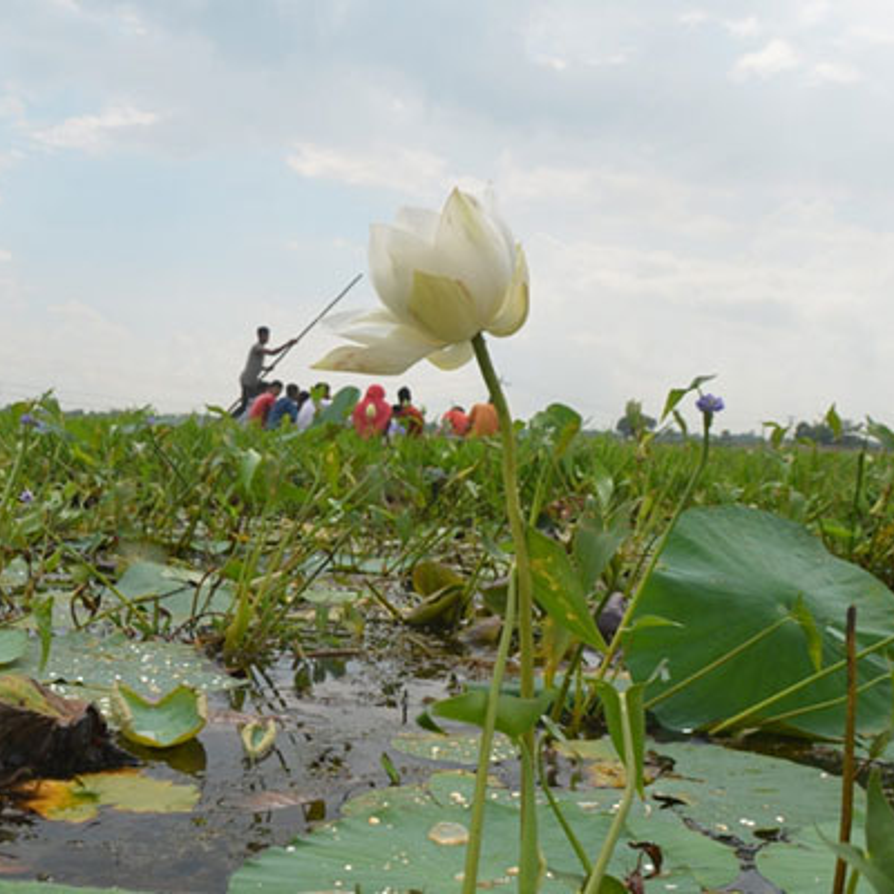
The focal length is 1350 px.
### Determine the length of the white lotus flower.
Approx. 0.17 metres

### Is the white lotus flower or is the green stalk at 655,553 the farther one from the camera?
The green stalk

